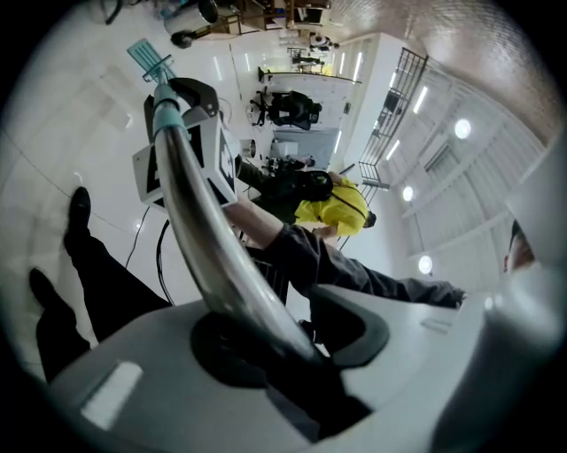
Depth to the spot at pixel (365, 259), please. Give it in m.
3.198 metres
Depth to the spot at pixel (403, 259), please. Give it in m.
3.253 metres
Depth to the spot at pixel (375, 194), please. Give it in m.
3.684 metres
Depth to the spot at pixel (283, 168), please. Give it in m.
2.732 metres
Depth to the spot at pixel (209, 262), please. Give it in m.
0.068 metres
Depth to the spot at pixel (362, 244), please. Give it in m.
3.274 metres
